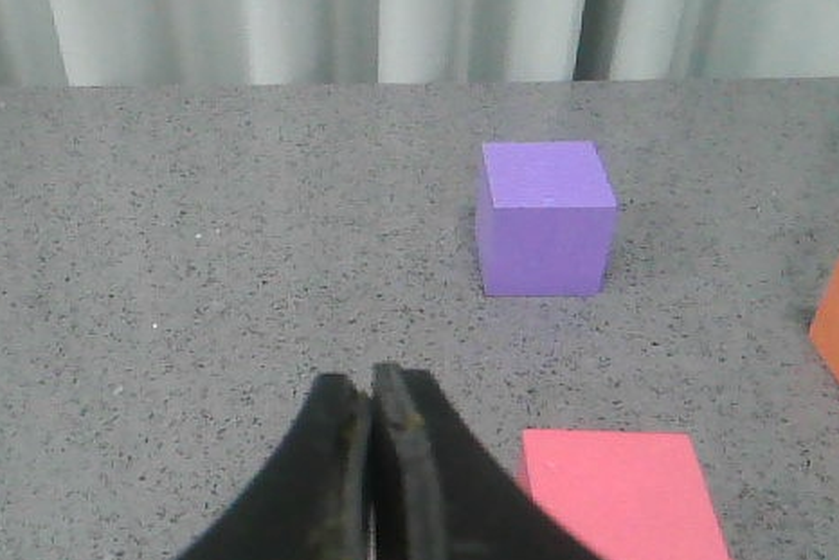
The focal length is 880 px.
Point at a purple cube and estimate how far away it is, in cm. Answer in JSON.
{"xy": [544, 211], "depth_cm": 43.4}
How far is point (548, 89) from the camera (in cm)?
64.4
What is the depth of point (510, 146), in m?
0.47
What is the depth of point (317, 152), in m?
0.58
